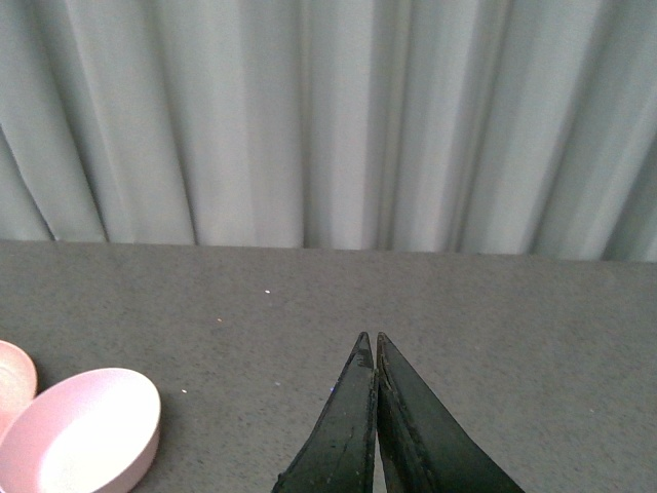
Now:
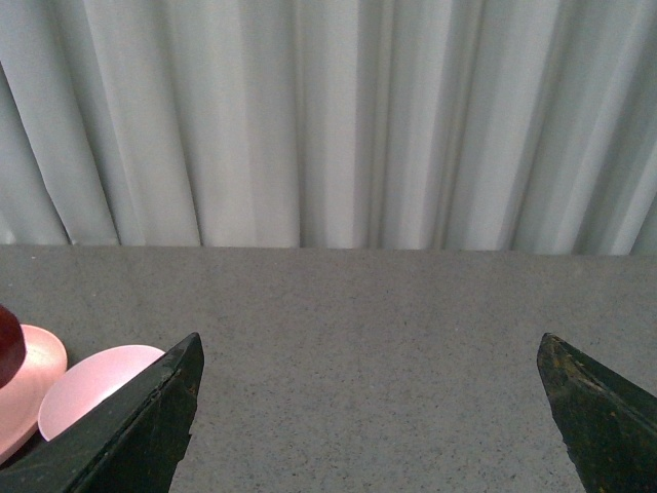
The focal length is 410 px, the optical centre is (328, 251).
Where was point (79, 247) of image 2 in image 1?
[63, 243]
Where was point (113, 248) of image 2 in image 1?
[99, 245]
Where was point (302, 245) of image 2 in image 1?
[305, 245]
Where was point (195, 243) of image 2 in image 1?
[189, 242]
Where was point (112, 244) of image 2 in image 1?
[98, 242]
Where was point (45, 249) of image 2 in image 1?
[25, 245]
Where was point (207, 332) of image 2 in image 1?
[199, 347]
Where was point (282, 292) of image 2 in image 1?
[283, 300]
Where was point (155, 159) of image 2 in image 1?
[143, 150]
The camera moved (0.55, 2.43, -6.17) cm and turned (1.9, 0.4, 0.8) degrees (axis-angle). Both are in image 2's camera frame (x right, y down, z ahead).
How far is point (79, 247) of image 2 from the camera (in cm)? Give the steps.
In image 1: (63, 243)
Lens distortion: small
With the camera's turn undone = (63, 243) rotated by (-1.9, -0.4, -0.8) degrees = (59, 260)
Shift in x = 59 - 79 = -20 px
Pixels from centre = 59 - 328 = -269 px
Depth = (focal length * move right - pixels from centre * move ahead) / shift = (410 * 0.55 - (-269) * (-6.17)) / (-20) = (225.5 - 1659.73) / (-20) = -1434.23 / (-20) = 71.7 cm
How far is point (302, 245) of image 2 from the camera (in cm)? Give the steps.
In image 1: (305, 245)
Lens distortion: small
With the camera's turn undone = (305, 245) rotated by (-1.9, -0.4, -0.8) degrees = (302, 259)
Shift in y = 259 - 245 = 14 px
Pixels from centre = 259 - 251 = 8 px
Depth = (focal length * move down - pixels from centre * move ahead) / shift = (410 * 2.43 - 8 * (-6.17)) / 14 = (996.3 - (-49.36)) / 14 = 1045.66 / 14 = 74.7 cm
